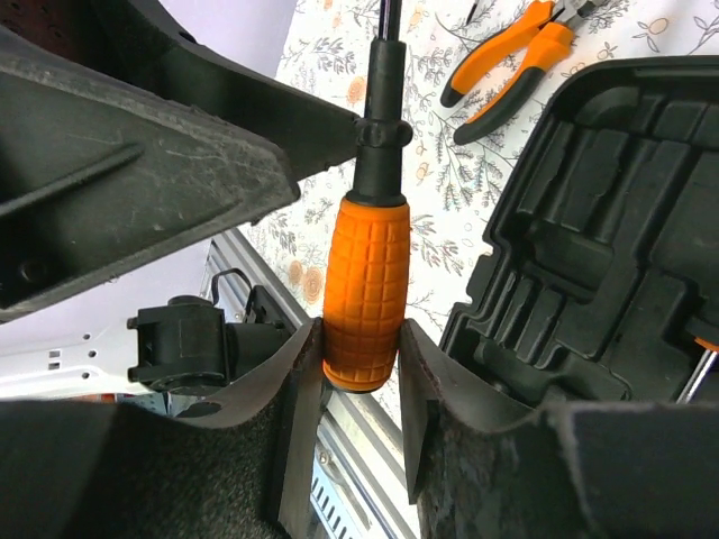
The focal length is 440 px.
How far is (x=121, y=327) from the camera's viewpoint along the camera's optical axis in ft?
1.261

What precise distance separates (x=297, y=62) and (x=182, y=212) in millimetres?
509

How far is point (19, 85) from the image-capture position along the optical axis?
92 mm

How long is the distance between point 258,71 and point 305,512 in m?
0.649

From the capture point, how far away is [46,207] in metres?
0.103

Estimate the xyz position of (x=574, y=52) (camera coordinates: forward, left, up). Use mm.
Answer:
(260, -126, 133)

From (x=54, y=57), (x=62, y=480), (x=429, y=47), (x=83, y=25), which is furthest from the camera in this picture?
(x=429, y=47)

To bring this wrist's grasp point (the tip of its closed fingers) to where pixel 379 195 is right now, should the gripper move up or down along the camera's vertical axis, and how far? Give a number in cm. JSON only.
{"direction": "up", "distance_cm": 4.0}

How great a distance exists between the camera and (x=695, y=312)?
18.2cm

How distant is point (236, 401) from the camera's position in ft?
0.260

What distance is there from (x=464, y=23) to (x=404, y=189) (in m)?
0.132

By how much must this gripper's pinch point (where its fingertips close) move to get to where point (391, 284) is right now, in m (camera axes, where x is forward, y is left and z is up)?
(-0.021, -0.009, 0.016)

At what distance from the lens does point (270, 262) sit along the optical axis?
542mm

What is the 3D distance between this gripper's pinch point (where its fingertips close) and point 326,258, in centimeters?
30.3

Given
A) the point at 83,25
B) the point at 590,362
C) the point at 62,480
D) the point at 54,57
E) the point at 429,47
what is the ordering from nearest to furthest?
1. the point at 62,480
2. the point at 54,57
3. the point at 83,25
4. the point at 590,362
5. the point at 429,47

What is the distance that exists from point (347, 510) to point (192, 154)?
37.2 centimetres

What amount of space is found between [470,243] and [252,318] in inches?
12.33

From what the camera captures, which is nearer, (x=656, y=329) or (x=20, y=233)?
(x=20, y=233)

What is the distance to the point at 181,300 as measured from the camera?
0.414m

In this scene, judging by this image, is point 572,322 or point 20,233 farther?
point 572,322

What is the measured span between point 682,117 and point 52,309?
754mm

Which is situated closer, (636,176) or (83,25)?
(83,25)

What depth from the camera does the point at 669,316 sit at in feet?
0.618

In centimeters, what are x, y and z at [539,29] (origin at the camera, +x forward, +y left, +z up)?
(26.5, -10.7, 14.9)

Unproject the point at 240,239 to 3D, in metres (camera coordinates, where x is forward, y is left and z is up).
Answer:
(0.622, 0.173, 0.049)

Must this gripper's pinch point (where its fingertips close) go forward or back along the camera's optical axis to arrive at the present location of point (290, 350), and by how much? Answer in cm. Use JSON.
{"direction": "back", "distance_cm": 3.9}

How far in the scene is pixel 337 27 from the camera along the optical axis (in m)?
0.473
